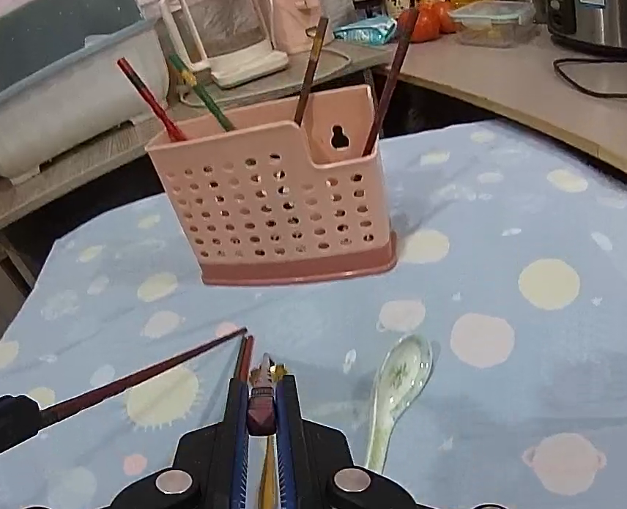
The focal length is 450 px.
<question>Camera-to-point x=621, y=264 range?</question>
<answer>321 mm</answer>
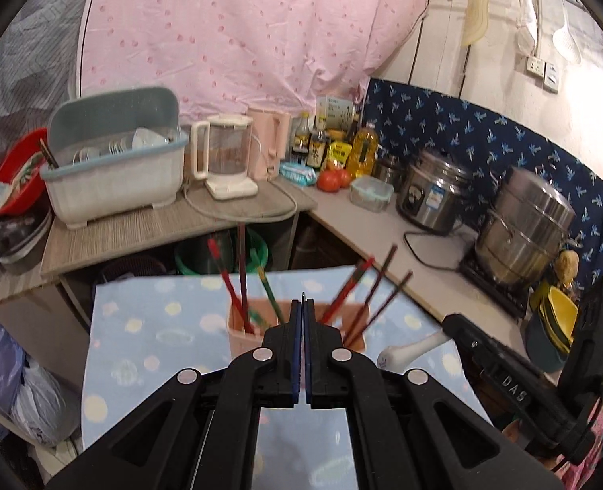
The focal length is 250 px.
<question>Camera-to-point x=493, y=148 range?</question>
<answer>692 mm</answer>
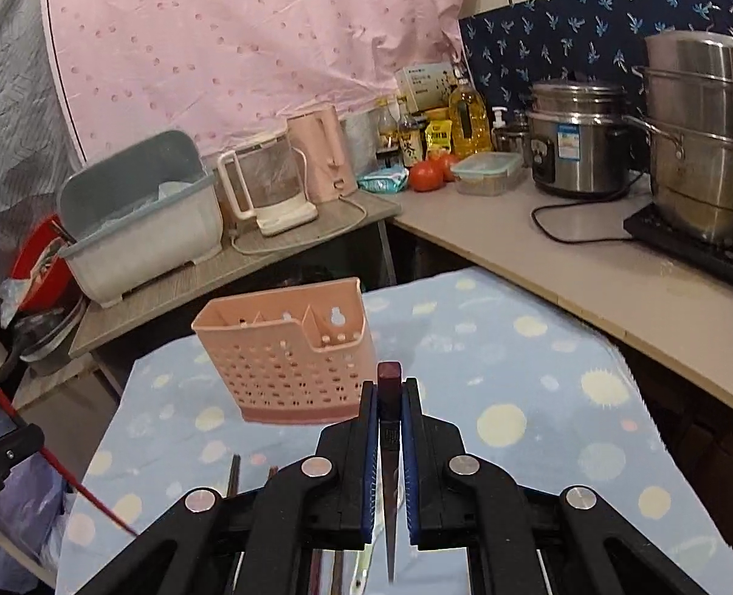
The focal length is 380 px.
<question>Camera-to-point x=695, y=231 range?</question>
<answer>405 mm</answer>
